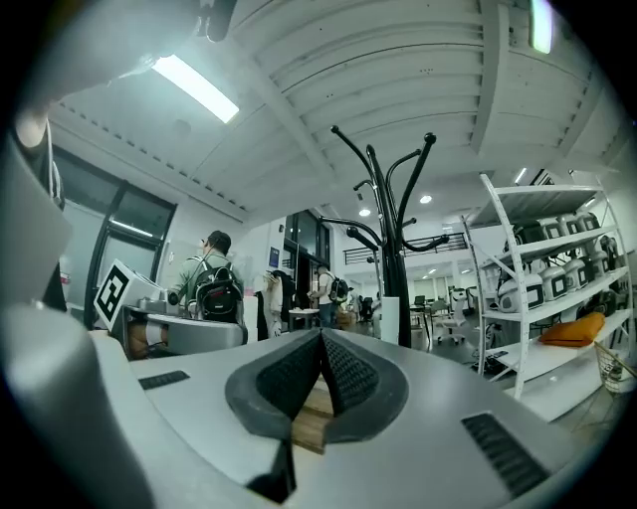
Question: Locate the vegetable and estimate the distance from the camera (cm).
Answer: I'd need a view that shows the vegetable, and this one doesn't.

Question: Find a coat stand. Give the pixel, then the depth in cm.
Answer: x=387, y=240, 33 centimeters

